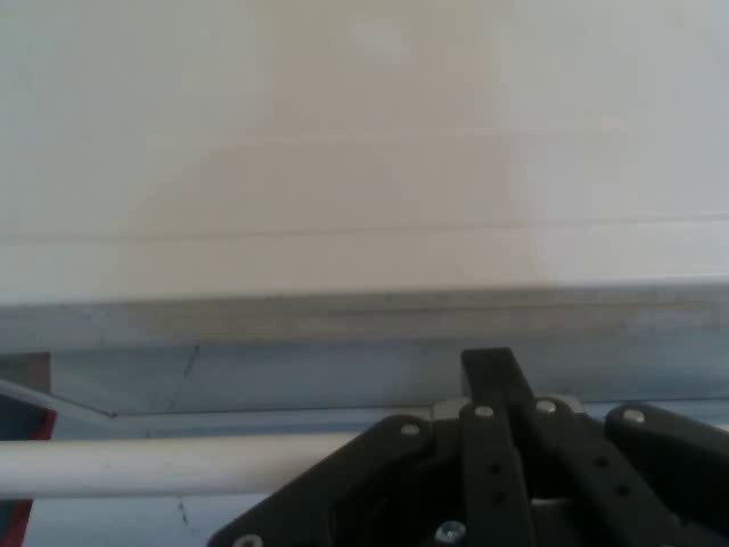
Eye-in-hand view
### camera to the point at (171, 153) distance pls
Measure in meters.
0.222m

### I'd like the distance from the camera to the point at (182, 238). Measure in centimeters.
21.4cm

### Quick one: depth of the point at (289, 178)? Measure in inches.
8.6in

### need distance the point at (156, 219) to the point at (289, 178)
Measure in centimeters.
4.3cm

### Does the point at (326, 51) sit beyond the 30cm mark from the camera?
no

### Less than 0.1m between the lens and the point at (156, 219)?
no

